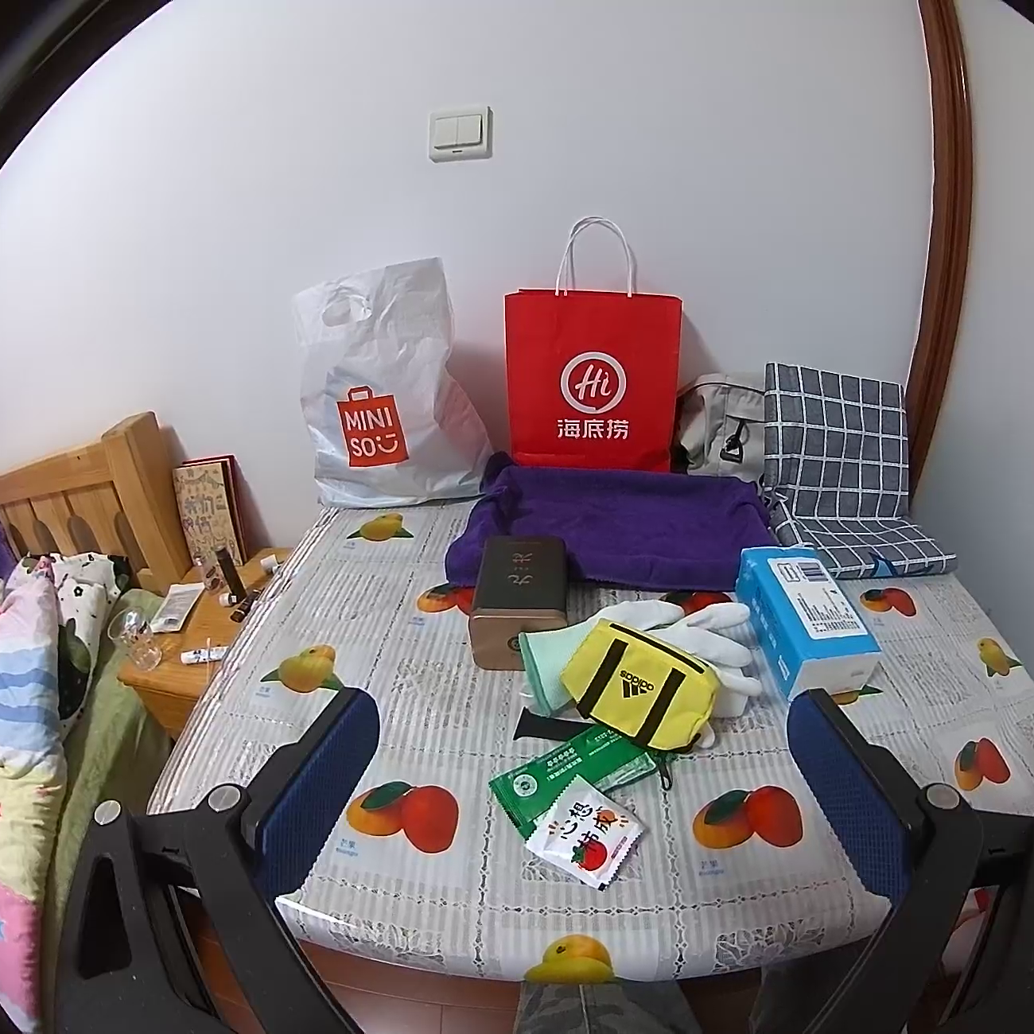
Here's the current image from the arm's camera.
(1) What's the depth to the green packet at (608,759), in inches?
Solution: 13.0 in.
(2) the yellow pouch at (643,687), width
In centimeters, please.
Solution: 7.2 cm or so.
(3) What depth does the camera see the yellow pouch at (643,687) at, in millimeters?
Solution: Looks like 340 mm.
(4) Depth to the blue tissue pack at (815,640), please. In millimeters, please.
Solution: The camera is 375 mm from the blue tissue pack at (815,640).
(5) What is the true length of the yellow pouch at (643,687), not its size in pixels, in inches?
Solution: Estimated 4.2 in.
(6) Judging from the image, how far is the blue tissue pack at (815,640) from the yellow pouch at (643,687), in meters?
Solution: Approximately 0.158 m.
